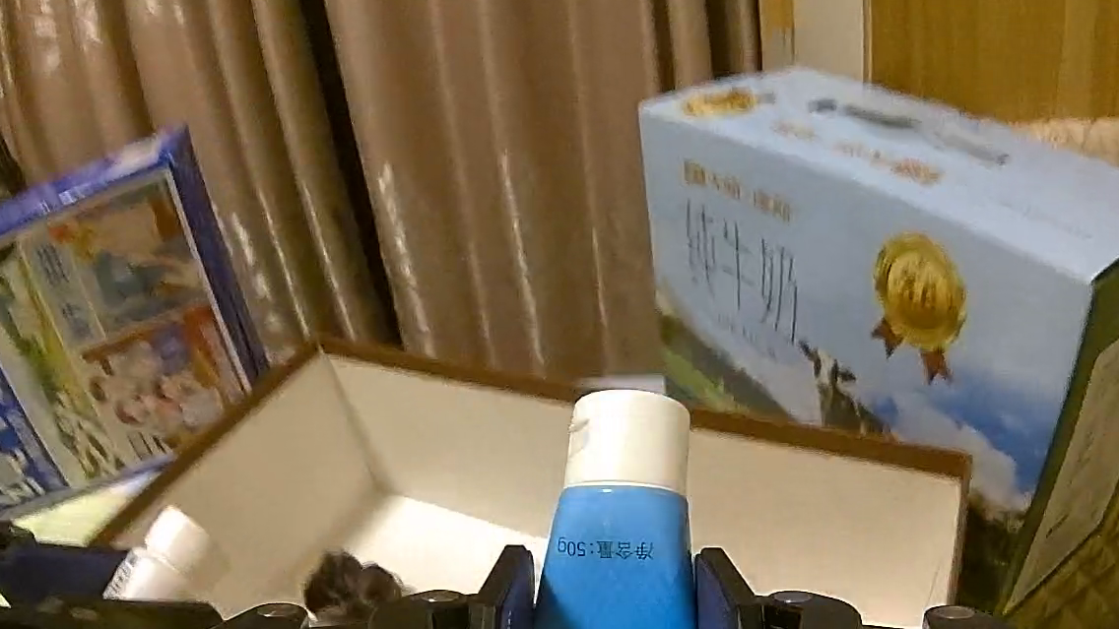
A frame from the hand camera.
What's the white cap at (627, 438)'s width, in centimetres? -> 2.4 cm
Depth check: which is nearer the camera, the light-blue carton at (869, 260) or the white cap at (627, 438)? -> the white cap
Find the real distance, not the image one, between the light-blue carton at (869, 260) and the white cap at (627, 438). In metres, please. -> 0.185 m
